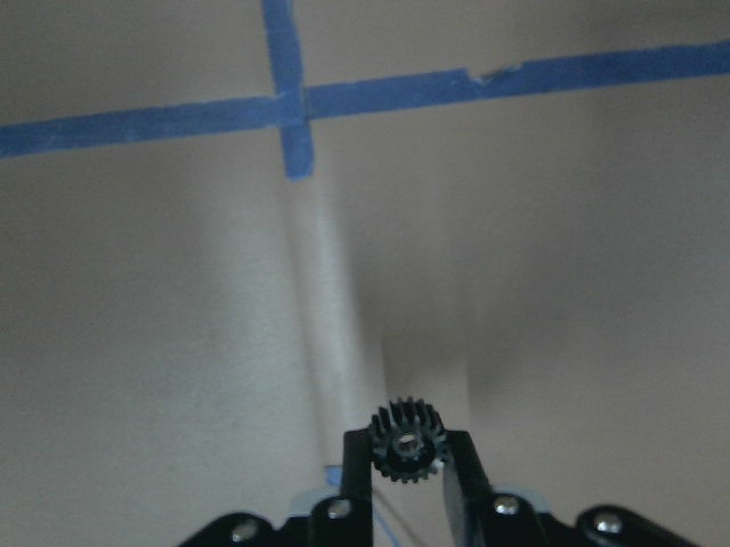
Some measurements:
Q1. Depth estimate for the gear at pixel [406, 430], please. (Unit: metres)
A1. That's 0.146 metres.

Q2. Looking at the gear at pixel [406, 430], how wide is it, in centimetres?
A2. Somewhere near 2.1 centimetres.

